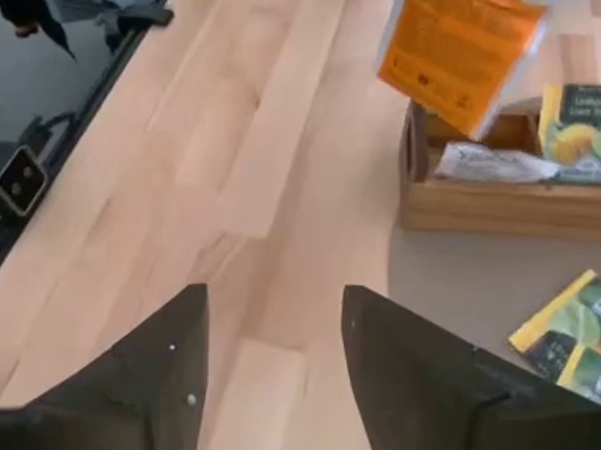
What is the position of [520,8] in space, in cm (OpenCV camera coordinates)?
(8.3, -8.3, 20.5)

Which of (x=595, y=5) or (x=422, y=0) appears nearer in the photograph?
(x=422, y=0)

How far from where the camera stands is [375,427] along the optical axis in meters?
0.092

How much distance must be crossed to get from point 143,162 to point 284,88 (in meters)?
0.147

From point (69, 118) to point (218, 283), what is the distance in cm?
23.0

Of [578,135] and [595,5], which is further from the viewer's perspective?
[595,5]

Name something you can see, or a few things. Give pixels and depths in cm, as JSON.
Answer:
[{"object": "orange tea bag", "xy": [463, 41], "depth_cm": 22.8}]

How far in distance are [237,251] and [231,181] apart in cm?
6.7

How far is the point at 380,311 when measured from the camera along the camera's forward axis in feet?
0.304

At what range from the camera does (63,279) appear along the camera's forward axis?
360mm

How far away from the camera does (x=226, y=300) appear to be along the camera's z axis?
0.351 metres

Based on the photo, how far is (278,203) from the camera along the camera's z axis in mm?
397

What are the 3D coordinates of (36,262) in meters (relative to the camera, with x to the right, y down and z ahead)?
(-0.203, 0.029, 0.369)

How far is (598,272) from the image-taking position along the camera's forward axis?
36.0cm

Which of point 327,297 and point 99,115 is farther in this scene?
point 99,115

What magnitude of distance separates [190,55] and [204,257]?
0.239m

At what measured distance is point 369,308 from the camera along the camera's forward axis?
95 mm

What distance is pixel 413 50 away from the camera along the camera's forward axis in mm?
246
